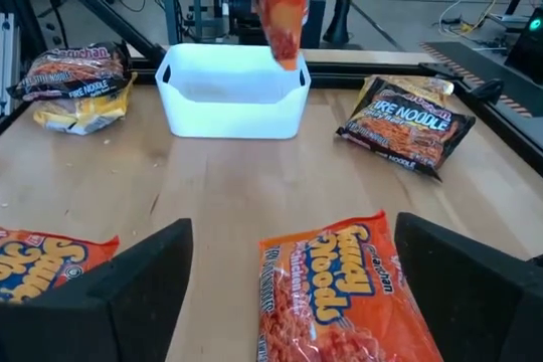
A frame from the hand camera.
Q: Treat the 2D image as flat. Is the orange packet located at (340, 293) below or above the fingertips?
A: below
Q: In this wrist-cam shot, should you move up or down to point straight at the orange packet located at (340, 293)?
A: down
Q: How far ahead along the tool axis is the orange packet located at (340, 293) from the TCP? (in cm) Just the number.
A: 8.2
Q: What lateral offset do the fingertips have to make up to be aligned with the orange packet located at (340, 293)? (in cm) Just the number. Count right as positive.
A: +4.4
